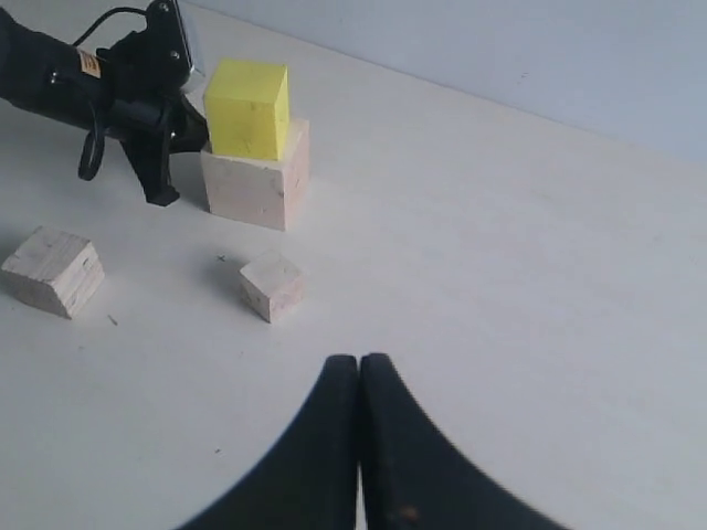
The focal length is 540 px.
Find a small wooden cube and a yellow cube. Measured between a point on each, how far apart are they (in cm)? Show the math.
Small wooden cube: at (55, 273), depth ≈ 43.3 cm
Yellow cube: at (246, 96), depth ≈ 44.9 cm
Offset in the image plane ≈ 20.6 cm
Depth offset = 44.9 - 43.3 = 1.6 cm
Straight-line distance = √(offset in the image plane² + depth offset²) = √(20.6² + 1.6²) = 20.7 cm
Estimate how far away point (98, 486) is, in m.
0.380
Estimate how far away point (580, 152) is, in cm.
65.0
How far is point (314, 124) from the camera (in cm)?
65.6
